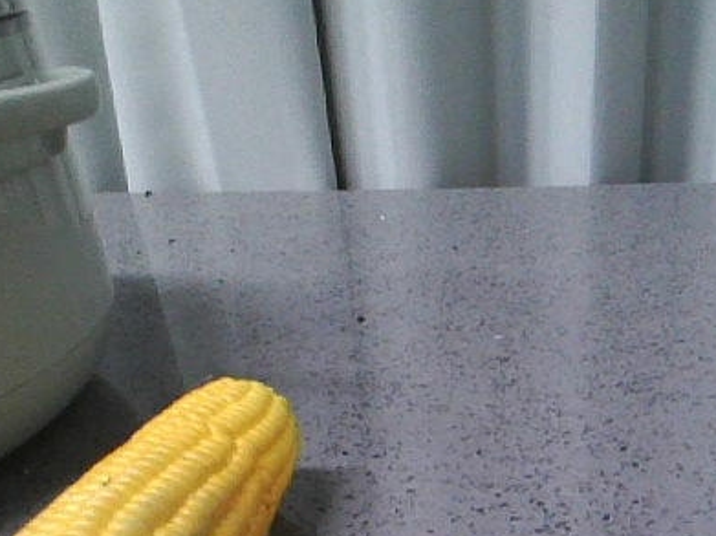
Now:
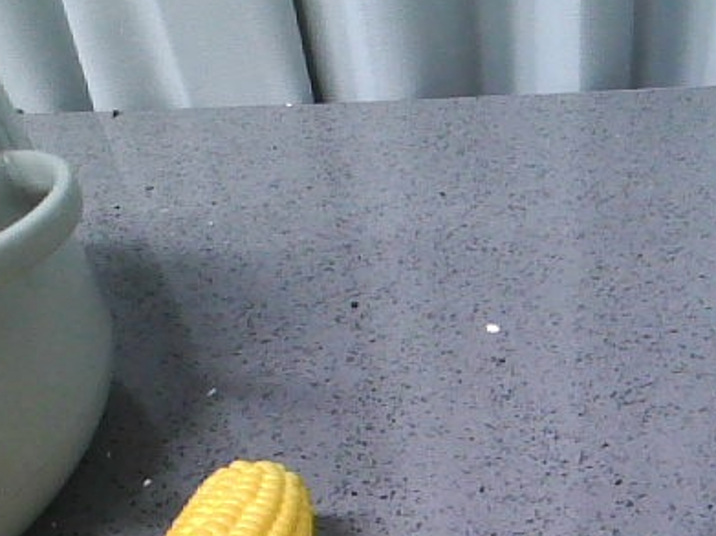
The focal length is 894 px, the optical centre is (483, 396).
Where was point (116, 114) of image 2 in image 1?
[148, 194]
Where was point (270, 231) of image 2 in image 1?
[283, 270]
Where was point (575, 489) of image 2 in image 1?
[578, 453]
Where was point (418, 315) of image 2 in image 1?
[424, 327]
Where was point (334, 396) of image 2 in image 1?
[332, 381]
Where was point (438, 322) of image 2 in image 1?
[443, 332]
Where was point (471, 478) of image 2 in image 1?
[468, 443]
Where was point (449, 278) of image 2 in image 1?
[457, 303]
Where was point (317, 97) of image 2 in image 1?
[341, 187]
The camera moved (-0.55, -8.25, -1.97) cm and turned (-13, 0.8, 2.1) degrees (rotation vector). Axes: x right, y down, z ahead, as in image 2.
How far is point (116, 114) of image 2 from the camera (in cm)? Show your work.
In image 1: (148, 194)
Lens distortion: small
Without the rotation = (148, 194) rotated by (13, -0.8, -2.1) degrees = (94, -22)
Parallax in y = -22 - 114 = -136 px
Pixels from centre = -22 - 396 = -418 px
Depth = (focal length × move down - pixels from centre × move ahead) / parallax = (894 × (-8.25) - (-418) × (-1.97)) / (-136) = (-7375.5 - 823.46) / (-136) = -8198.96 / (-136) = 60.3 cm
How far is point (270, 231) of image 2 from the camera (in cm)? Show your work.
In image 1: (283, 270)
Lens distortion: small
Without the rotation = (283, 270) rotated by (13, -0.8, -2.1) degrees = (249, 60)
Parallax in y = 60 - 231 = -171 px
Pixels from centre = 60 - 396 = -336 px
Depth = (focal length × move down - pixels from centre × move ahead) / parallax = (894 × (-8.25) - (-336) × (-1.97)) / (-171) = (-7375.5 - 661.92) / (-171) = -8037.42 / (-171) = 47.0 cm
